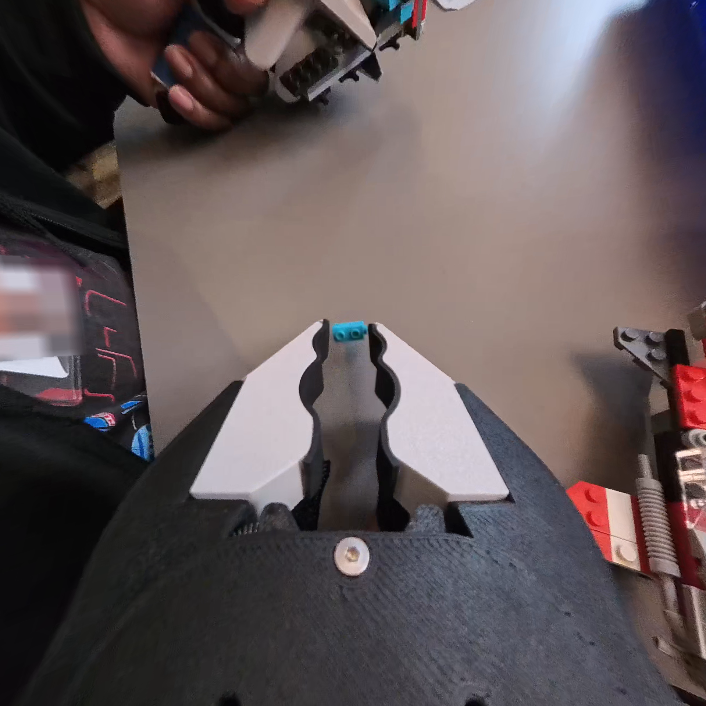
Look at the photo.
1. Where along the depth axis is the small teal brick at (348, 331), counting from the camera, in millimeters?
152 millimeters
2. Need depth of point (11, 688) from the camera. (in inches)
4.3 inches
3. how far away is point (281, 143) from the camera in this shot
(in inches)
8.8 inches
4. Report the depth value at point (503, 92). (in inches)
7.7 inches
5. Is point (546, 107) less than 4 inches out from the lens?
No
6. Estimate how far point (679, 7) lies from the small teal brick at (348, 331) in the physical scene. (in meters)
0.292 meters
